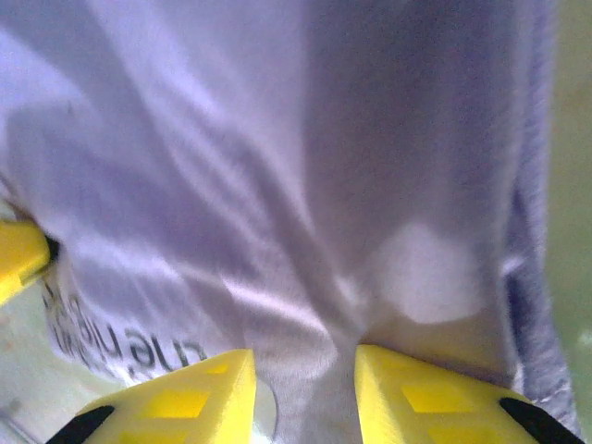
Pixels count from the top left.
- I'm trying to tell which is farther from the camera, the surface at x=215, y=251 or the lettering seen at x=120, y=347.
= lettering seen at x=120, y=347
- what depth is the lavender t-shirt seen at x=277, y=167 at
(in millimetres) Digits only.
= 92
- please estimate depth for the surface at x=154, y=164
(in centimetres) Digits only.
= 11.3
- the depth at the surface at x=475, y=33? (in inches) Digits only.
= 2.4
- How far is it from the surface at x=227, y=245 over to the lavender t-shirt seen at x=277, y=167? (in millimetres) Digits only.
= 32
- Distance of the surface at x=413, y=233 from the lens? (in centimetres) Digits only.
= 8.0
